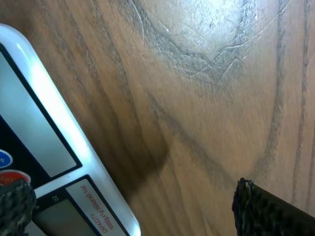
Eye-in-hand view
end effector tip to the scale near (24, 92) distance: 64 millimetres.
